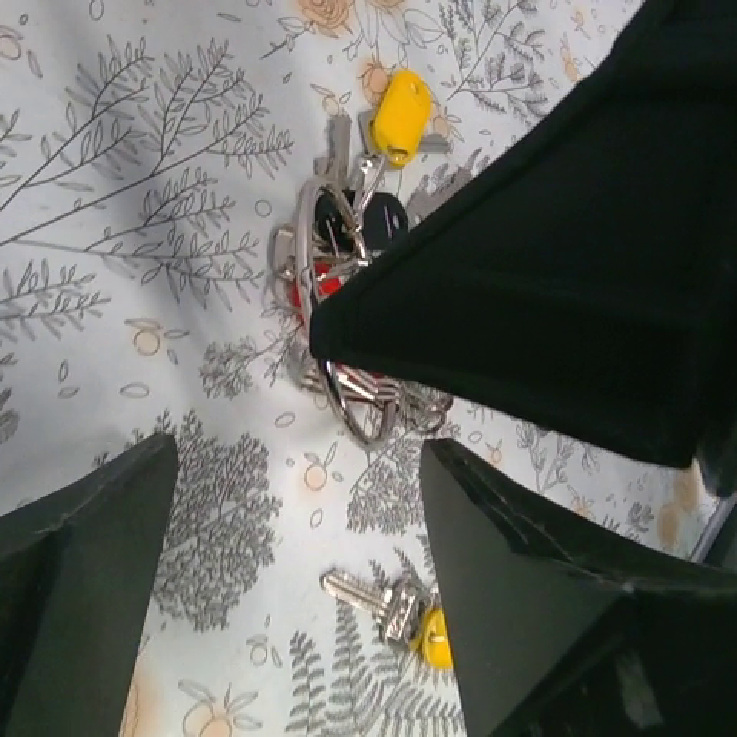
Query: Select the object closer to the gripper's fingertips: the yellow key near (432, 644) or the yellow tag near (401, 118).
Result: yellow key
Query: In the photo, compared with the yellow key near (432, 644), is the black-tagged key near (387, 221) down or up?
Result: up
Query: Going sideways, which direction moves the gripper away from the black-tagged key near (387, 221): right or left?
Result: left
